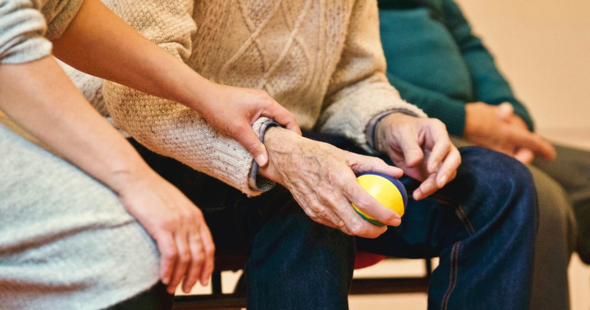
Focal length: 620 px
Query: Roughly how far is the spot at pixel [349, 57] from the yellow stress ball at [383, 194] in the actual scene? Use cm. Reply in plain English.
Result: That's roughly 34.5 cm.
Query: Of the spot at pixel [61, 245] and the yellow stress ball at [383, 194], which one is farther from the camera? Reply in plain English.
Result: The yellow stress ball at [383, 194] lies farther out.
Query: Distance of the spot at pixel [349, 57] from the lens? Use cm. Reply in plain English.
Result: Approximately 93.4 cm.
Query: How much distance separates the camera from the spot at pixel [388, 243]? Use cm. Reply in plain English.
Result: It's roughly 79.9 cm from the lens.
Query: distance from camera to the spot at pixel [338, 242]? Use cm. Reply in plain English.
Result: About 71.9 cm from the camera.
Query: What's the as-the-crow-flies distance from the spot at pixel [388, 243] to the spot at pixel [338, 242]? Use cm. Reply in plain English.
Result: roughly 10.8 cm
